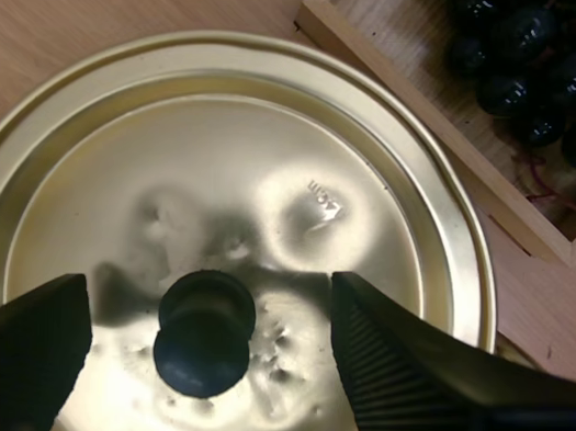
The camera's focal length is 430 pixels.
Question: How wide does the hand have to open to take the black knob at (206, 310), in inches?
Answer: 0.9in

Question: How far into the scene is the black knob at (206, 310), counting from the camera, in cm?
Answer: 10.4cm

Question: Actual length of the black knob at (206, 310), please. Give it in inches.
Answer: 1.3in

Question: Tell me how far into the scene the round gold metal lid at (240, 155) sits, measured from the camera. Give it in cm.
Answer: 12.9cm

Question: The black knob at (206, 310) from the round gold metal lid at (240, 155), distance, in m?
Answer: 0.048m

